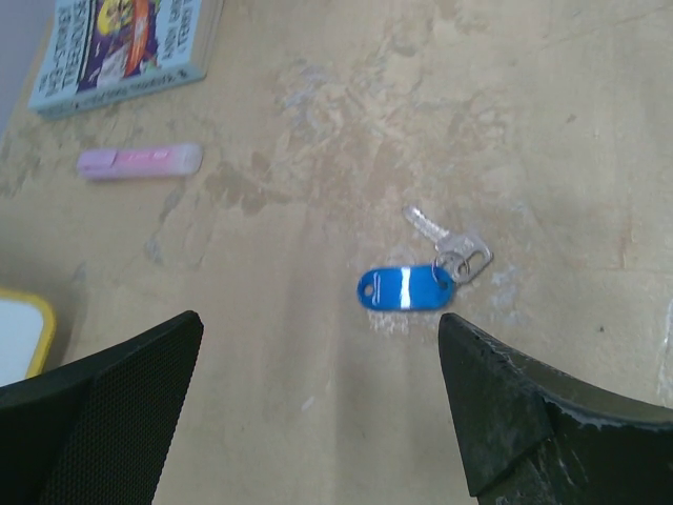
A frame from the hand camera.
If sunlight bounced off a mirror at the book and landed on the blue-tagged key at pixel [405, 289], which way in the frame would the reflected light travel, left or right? Right
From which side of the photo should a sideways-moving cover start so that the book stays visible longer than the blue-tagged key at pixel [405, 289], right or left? Right
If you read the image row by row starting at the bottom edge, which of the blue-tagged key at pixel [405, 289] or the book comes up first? The blue-tagged key
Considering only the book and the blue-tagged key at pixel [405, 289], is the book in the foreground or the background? The background
